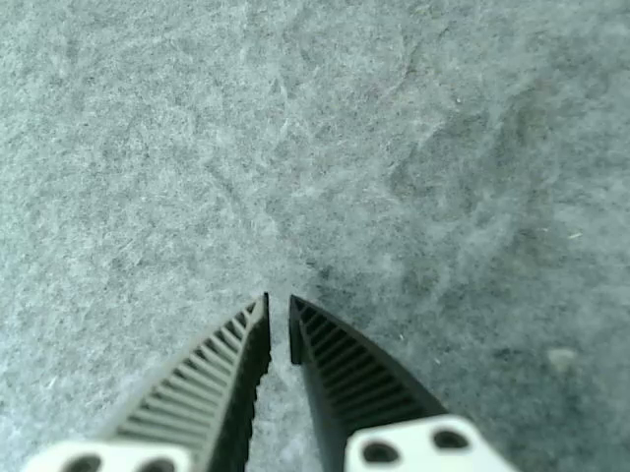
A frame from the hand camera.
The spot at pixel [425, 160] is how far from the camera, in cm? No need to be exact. The spot at pixel [425, 160] lies at roughly 16 centimeters from the camera.
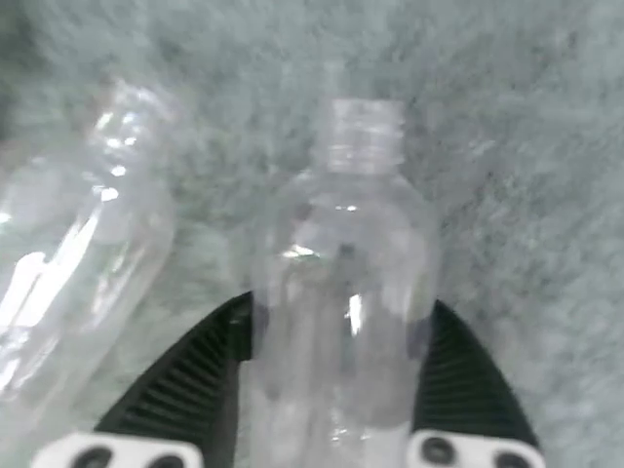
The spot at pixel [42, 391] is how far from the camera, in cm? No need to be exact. The spot at pixel [42, 391] lies at roughly 14 centimeters from the camera.
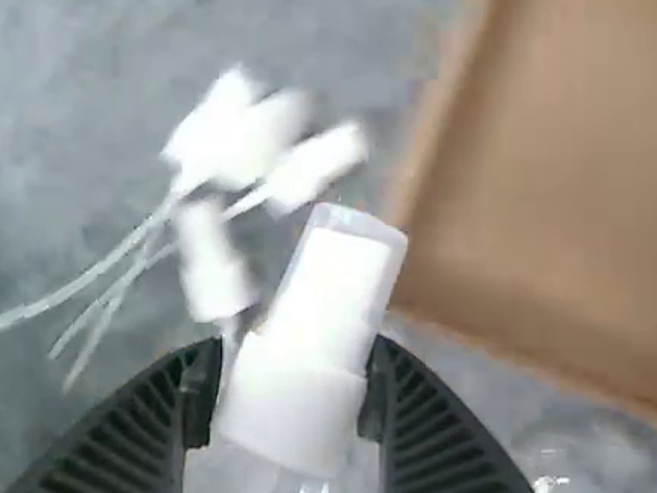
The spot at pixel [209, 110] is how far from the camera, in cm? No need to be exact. The spot at pixel [209, 110] lies at roughly 29 centimeters from the camera.
